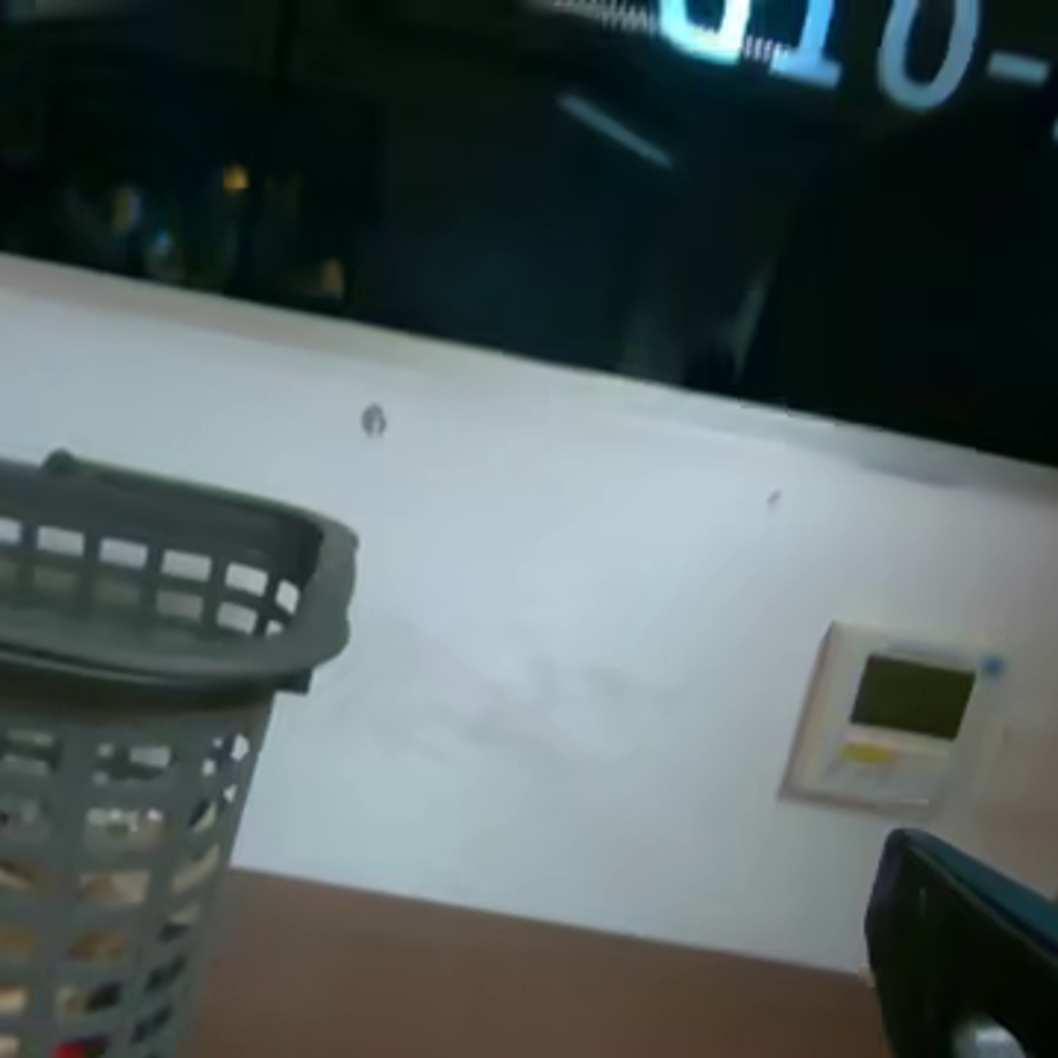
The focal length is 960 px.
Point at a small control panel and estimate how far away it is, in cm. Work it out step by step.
Location: (897, 715)
Edges: (810, 705), (980, 741)
Size in pixels = √((980 − 810)² + (741 − 705)²) = 174 px
True size ≈ 12.6 cm
Depth = focal length × true size / size in pixels = 960 × 12.6 / 174 = 69.5 cm
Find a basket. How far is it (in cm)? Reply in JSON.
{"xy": [4, 545], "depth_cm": 54.0}
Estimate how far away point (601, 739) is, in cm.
66.6
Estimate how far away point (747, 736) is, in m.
0.667
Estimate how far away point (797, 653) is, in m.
0.657
